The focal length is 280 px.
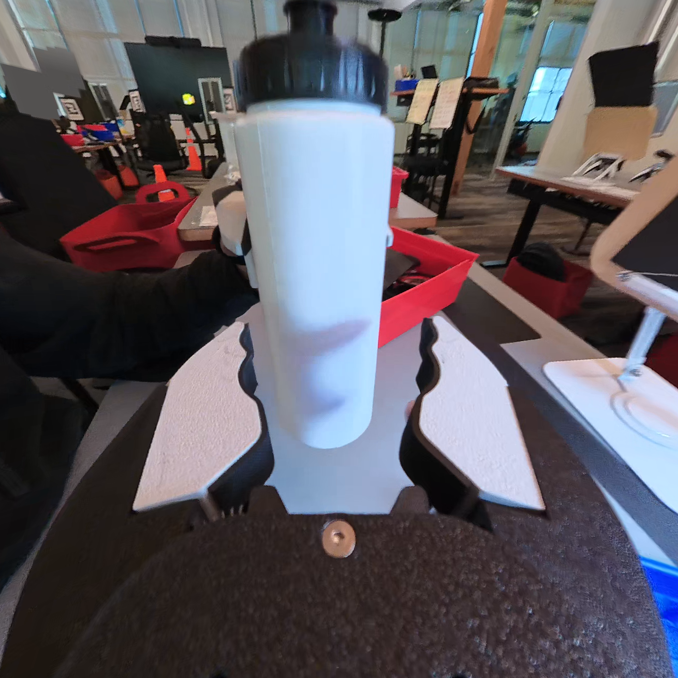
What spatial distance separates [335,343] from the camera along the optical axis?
5.94 inches

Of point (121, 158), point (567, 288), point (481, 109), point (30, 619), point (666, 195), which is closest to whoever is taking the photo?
point (30, 619)

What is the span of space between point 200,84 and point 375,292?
129.39 inches

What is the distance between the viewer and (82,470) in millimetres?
308

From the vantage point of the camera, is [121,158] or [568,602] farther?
[121,158]

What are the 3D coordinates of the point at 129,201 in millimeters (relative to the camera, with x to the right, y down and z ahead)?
(-2790, -1828, 3781)

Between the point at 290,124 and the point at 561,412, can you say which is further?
the point at 561,412

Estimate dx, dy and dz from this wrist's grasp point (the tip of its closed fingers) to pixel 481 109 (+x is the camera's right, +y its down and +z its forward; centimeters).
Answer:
(151.5, -241.9, 287.2)

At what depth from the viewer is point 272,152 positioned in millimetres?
108

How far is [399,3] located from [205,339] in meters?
7.49

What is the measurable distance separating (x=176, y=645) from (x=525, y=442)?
0.08 meters

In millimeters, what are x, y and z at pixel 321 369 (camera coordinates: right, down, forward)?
(-10, 17, 158)

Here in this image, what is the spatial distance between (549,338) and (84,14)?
8156 millimetres

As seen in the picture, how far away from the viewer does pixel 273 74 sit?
3.91 inches

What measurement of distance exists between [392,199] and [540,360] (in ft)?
2.27

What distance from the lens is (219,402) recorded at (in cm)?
8.2

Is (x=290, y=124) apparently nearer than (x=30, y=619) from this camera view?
No

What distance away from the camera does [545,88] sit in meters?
4.49

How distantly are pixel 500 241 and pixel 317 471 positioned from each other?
3295 mm

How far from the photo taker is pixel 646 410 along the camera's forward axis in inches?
14.48

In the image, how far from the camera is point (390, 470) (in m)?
0.31

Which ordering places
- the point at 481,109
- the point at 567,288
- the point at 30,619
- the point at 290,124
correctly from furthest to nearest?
the point at 481,109 > the point at 567,288 > the point at 290,124 > the point at 30,619

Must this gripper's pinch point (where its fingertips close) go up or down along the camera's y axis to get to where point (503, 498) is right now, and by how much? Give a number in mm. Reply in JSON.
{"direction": "down", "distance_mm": 42}

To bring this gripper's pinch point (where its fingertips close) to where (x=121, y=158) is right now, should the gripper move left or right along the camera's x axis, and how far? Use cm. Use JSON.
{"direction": "left", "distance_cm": 324.7}

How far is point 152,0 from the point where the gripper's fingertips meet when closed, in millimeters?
8303

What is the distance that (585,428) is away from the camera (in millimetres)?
358

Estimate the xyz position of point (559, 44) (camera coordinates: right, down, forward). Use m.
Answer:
(3.210, -4.290, 4.141)
